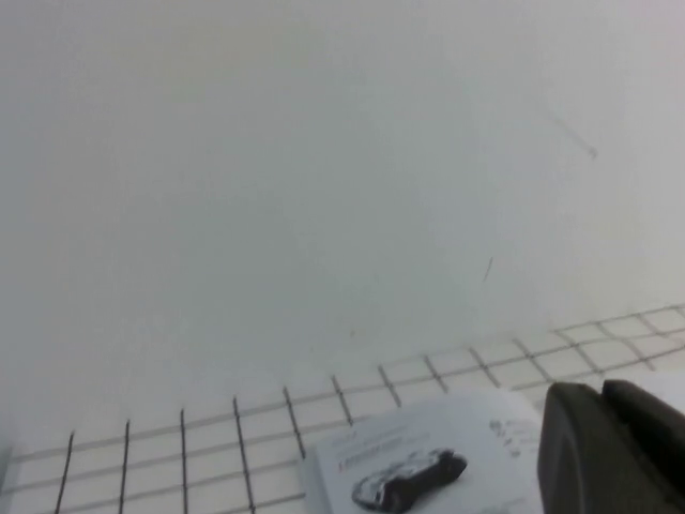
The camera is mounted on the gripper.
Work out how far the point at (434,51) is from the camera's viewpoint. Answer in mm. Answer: 528
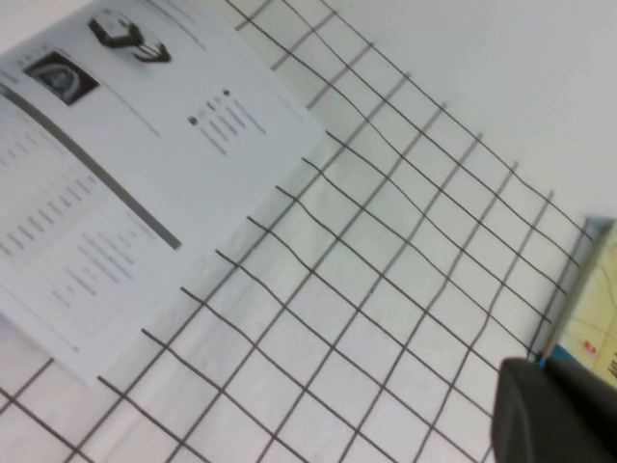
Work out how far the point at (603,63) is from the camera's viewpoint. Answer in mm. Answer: 468
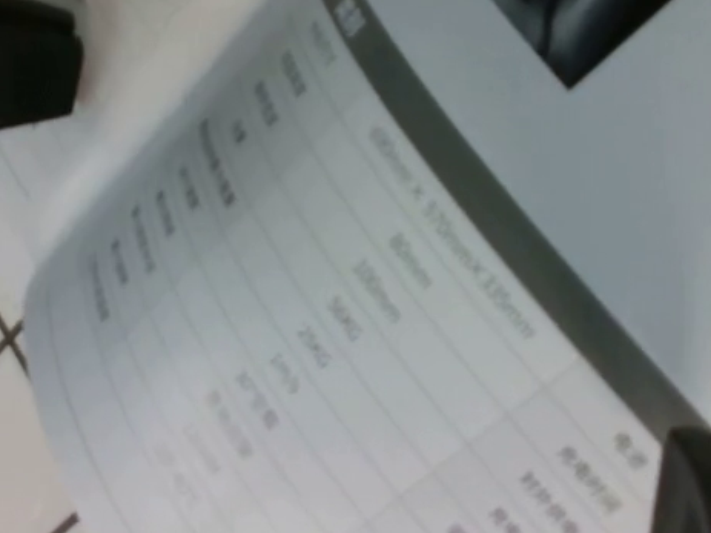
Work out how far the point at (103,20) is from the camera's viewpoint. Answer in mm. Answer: 222
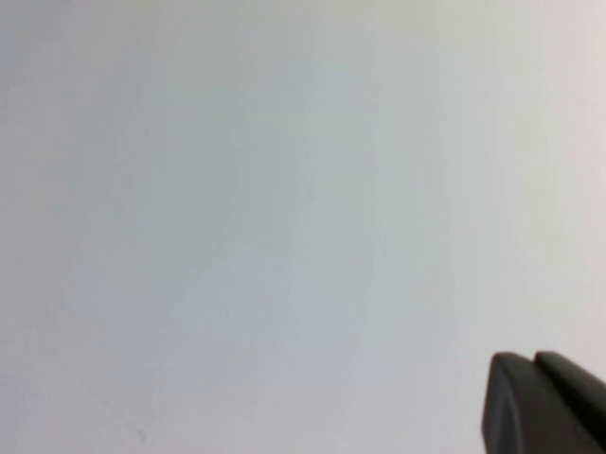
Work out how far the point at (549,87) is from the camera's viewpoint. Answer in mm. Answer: 573
